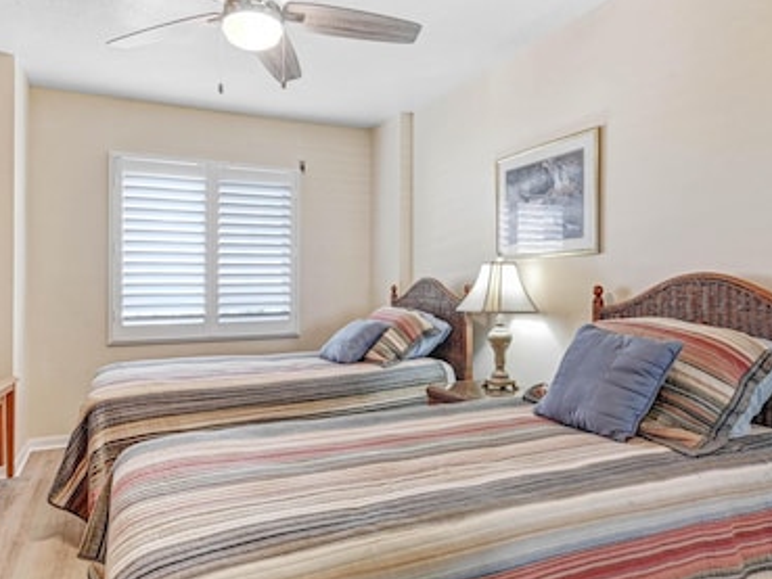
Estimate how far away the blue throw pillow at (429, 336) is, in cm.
368.9
